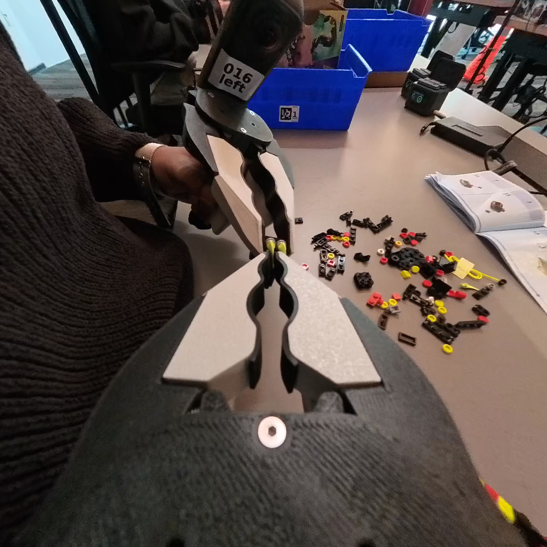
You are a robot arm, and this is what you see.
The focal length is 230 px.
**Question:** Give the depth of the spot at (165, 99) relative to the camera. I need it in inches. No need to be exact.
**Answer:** 34 inches.

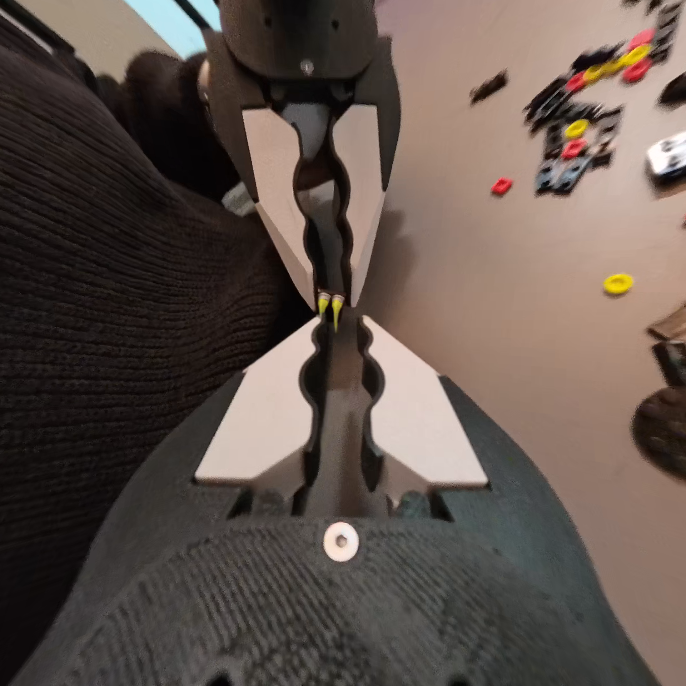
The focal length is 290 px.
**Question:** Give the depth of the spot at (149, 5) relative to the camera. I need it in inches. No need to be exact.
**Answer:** 110 inches.

